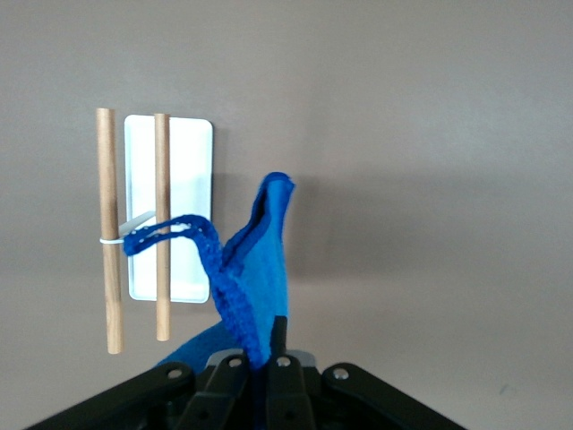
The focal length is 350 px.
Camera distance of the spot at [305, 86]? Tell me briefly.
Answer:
42.7 cm, roughly.
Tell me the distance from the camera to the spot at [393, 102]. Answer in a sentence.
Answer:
I'd say 43.4 cm.
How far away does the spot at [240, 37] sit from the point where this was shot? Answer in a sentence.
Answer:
It's about 41.4 cm away.
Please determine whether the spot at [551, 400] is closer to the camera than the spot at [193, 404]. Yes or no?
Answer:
no
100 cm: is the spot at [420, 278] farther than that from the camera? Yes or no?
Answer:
no
